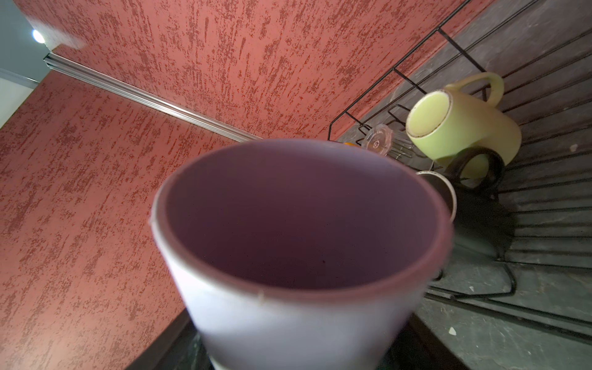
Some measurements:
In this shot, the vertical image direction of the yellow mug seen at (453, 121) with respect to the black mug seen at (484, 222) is up.
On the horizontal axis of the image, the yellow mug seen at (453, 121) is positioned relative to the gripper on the right.
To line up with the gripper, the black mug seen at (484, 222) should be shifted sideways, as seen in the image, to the left.
